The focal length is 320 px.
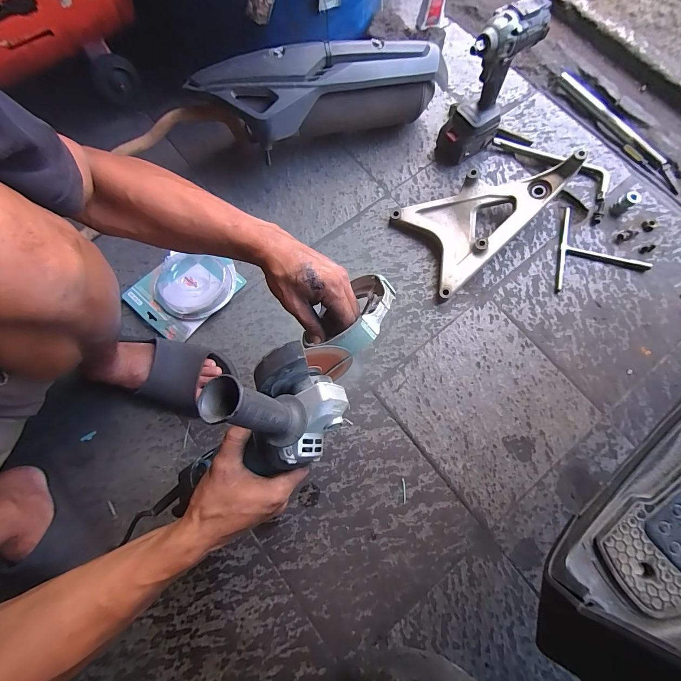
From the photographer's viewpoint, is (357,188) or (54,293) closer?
(54,293)

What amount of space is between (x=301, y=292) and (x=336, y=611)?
496 mm

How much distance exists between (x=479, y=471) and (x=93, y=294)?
1.935 ft

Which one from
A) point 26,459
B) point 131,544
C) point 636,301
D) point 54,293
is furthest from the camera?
point 636,301

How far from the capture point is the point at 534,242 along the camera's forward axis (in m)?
0.67

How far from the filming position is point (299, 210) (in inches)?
27.37

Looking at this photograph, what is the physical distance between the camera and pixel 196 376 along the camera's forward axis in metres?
0.56

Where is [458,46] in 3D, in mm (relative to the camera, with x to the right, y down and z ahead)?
(296, -740, 817)

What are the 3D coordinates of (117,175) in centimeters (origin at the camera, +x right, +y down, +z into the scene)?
(-22.8, -16.9, 33.3)

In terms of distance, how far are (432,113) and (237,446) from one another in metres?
0.84

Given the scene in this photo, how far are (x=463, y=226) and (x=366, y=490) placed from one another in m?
0.54

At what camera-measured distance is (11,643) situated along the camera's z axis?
26.8 cm

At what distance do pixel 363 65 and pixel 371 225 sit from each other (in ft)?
0.92

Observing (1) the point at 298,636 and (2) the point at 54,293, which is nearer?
(2) the point at 54,293

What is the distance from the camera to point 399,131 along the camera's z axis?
2.435 ft

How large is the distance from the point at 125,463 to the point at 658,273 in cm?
106.5

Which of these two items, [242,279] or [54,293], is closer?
[54,293]

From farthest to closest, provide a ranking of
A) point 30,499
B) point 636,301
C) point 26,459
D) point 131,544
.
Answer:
point 636,301 > point 26,459 > point 30,499 > point 131,544

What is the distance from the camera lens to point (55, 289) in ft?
0.75

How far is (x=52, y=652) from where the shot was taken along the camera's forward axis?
0.880 feet

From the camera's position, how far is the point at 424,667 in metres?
0.33

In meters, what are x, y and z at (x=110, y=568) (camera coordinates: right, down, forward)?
(-0.213, 0.211, 0.300)

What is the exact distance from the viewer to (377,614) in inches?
19.68
